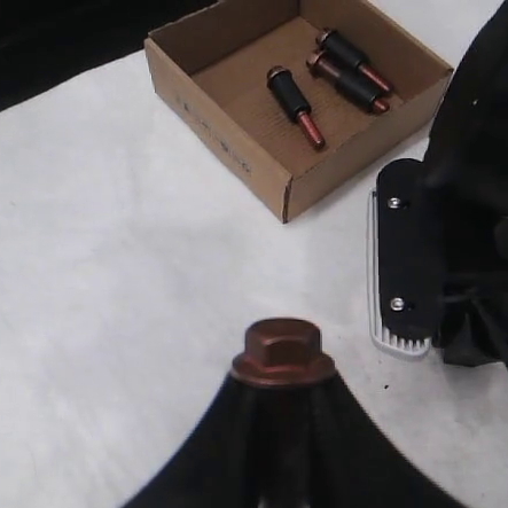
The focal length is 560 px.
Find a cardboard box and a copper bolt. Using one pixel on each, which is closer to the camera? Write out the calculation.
Cardboard box: at (211, 57), depth ≈ 44.3 cm
Copper bolt: at (282, 356), depth ≈ 10.5 cm
Comparison: 10.5 < 44.3
Answer: copper bolt
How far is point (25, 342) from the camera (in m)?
0.336
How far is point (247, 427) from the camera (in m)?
0.090
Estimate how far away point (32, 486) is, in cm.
29.9
